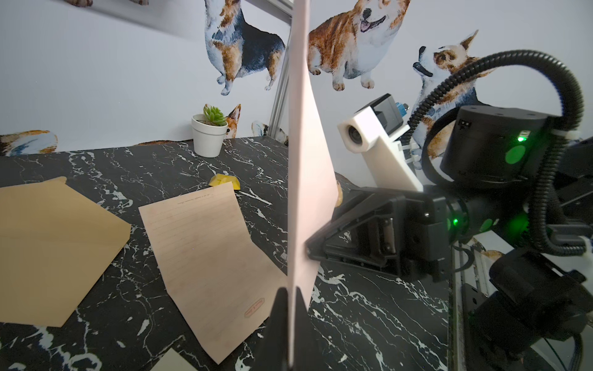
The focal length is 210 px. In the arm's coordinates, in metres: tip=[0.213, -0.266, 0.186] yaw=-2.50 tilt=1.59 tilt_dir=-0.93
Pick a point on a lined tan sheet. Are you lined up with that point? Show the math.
Lined tan sheet: pixel (206, 257)
Going straight down, the gripper lands at: (290, 298)
Gap right in the image ≈ -0.076 m
Gap up in the image ≈ 0.158 m
Image right, in the arm's axes = (cos(yaw), sin(yaw)) = (cos(-2.50), sin(-2.50)) = (-0.801, -0.598)
Image up, in the arm's axes = (-sin(yaw), cos(yaw)) = (0.598, -0.801)
Move = gap right × image right + gap up × image up = -0.076 × (-0.801, -0.598) + 0.158 × (0.598, -0.801) = (0.155, -0.081) m
New position = tip + move = (0.213, -0.266) + (0.155, -0.081) = (0.368, -0.347) m
Length of the move = √(0.155² + (-0.081)²) = 0.175 m
Lined up (within 0.02 m)? 0.175 ≥ 0.02, so no
